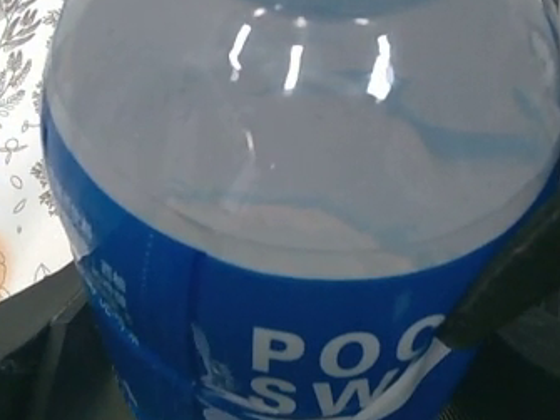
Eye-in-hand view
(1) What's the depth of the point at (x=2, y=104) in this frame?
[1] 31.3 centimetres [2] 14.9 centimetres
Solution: 1
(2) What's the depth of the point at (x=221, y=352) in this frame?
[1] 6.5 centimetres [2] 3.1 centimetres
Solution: 1
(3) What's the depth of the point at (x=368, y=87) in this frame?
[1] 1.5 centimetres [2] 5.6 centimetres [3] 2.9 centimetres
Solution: 2
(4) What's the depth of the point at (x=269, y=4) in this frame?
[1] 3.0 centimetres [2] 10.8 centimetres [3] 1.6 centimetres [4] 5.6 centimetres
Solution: 4
